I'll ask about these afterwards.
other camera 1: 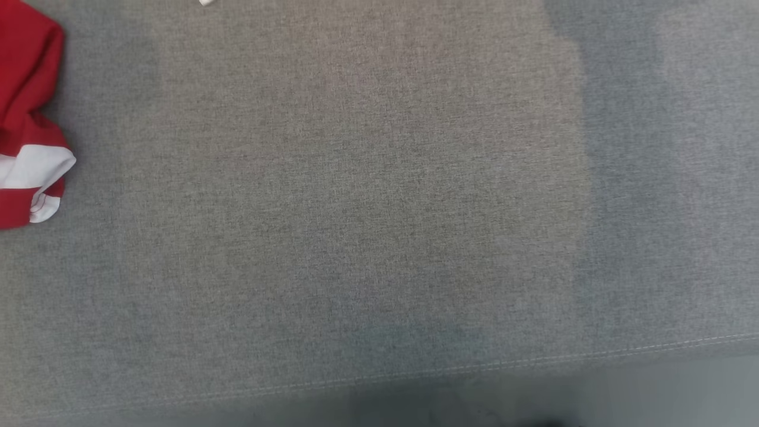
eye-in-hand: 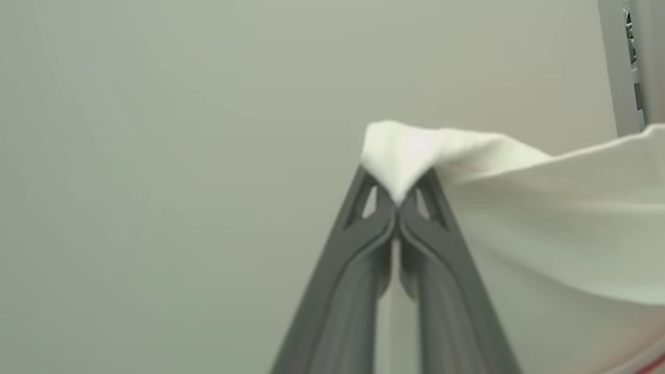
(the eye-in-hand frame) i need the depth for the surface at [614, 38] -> Around 473 mm
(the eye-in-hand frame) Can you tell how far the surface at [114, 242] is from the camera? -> Around 525 mm
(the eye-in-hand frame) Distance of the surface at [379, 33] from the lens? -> Around 474 mm
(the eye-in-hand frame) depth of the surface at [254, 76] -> Around 485 mm
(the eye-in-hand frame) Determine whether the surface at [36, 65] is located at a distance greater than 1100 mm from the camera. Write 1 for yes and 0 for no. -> 0
